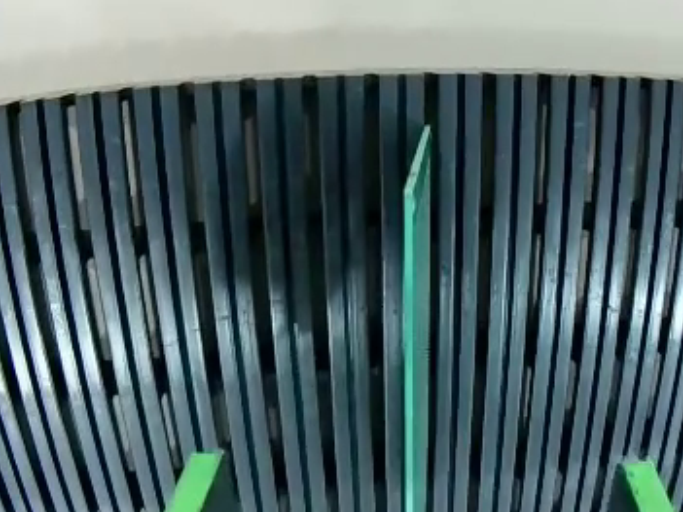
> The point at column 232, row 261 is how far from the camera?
Close to 7.6 inches.
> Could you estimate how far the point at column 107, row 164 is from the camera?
7.0 inches or so.
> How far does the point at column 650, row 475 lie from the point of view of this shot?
I'd estimate 5.2 inches.
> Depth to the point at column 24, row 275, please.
Its depth is about 7.2 inches.
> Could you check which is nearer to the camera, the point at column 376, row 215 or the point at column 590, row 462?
The point at column 376, row 215.
